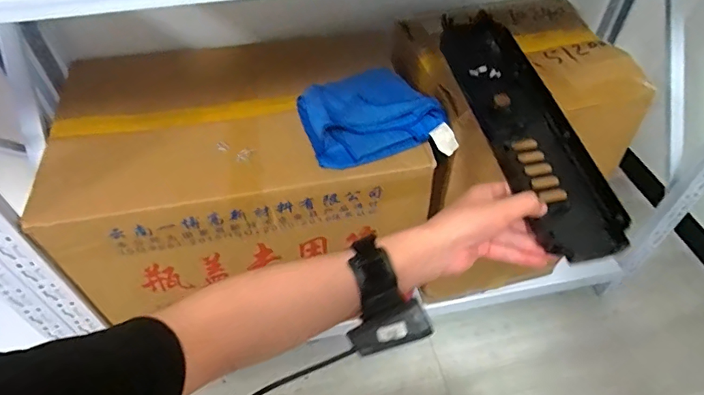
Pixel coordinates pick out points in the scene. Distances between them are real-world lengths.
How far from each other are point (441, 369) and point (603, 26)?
2.861ft

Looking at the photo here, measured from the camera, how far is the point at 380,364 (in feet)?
3.800

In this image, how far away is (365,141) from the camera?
69.4 cm

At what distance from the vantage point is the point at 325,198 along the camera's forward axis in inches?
27.45

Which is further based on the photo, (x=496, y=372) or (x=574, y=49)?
(x=496, y=372)

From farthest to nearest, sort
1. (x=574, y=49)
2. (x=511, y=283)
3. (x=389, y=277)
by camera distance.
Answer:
(x=511, y=283), (x=574, y=49), (x=389, y=277)

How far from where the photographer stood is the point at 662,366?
114.4 cm

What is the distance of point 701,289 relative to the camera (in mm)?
1307

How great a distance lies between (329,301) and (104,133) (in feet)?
1.772

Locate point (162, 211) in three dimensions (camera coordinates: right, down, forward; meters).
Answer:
(-0.267, 0.020, 0.661)

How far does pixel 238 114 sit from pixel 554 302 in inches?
37.55

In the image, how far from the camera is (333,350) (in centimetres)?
114.1

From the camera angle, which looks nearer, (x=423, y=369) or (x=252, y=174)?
(x=252, y=174)

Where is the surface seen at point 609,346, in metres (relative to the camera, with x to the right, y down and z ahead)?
(0.646, 0.376, 1.175)

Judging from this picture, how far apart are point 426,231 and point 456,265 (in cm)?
4.8

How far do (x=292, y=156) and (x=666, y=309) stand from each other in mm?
1144

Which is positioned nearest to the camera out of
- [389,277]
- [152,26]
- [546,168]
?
[389,277]

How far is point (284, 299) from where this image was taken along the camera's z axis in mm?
387

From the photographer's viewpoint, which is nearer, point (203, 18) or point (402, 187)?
point (402, 187)

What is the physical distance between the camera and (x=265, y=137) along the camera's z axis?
0.742 m

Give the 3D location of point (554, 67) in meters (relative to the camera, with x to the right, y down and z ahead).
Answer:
(0.317, -0.204, 0.731)

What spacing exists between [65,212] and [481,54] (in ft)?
1.949

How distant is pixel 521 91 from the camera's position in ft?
1.871
